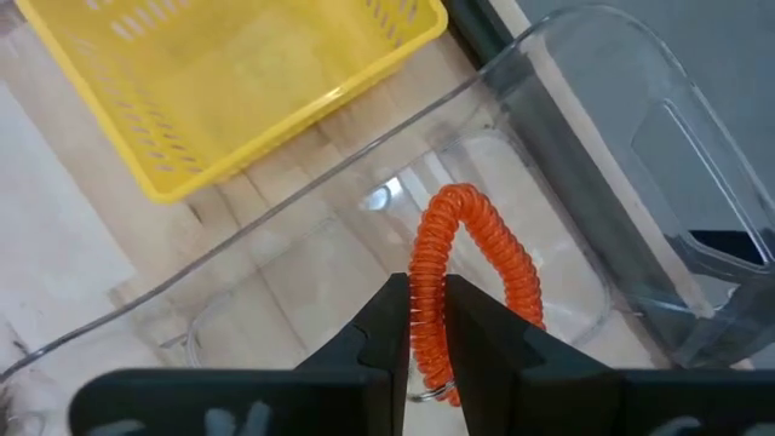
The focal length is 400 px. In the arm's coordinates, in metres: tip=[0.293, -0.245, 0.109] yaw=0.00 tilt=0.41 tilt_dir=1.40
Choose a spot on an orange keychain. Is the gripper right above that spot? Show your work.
Orange keychain: at (429, 270)
Going straight down, the gripper lands at: (428, 286)
Offset right in the picture ≈ 0.000 m
Offset up in the picture ≈ 0.005 m
Picture right, in the arm's axes = (cos(yaw), sin(yaw)) = (cos(0.00), sin(0.00)) = (1.000, 0.000)
Picture up, in the arm's axes = (-sin(yaw), cos(yaw)) = (0.000, 1.000)
Move = offset right * picture right + offset up * picture up = 0.000 * (1.000, 0.000) + 0.005 * (0.000, 1.000) = (0.000, 0.005) m
Goal = tip + move = (0.293, -0.245) + (0.000, 0.005) = (0.293, -0.240) m
Distance to move = sqrt(0.000^2 + 0.005^2) = 0.005 m
Lined up (within 0.02 m)? 0.005 < 0.02, so yes
